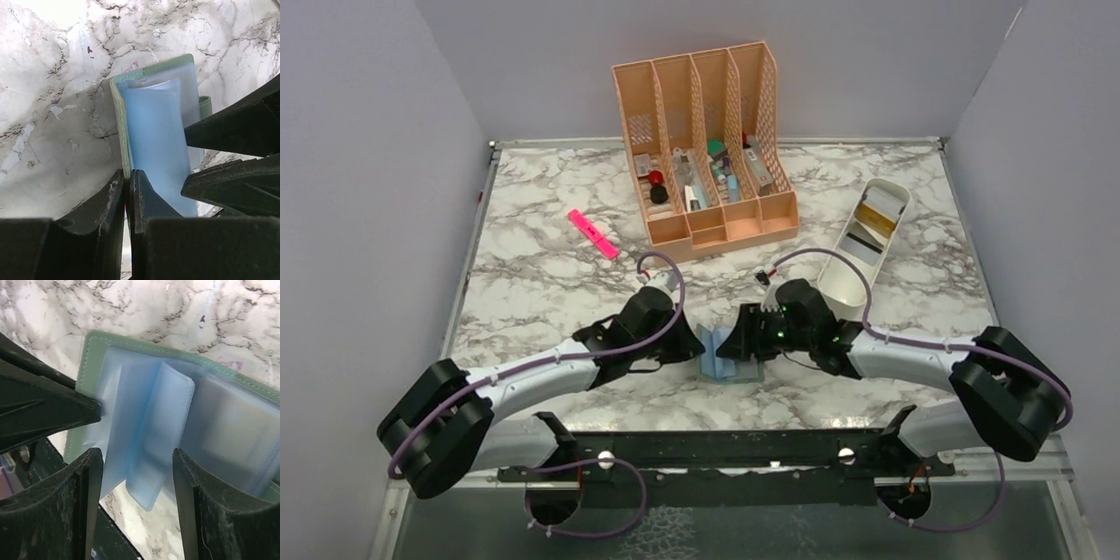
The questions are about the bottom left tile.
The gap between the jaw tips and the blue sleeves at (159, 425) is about 2.1 cm.
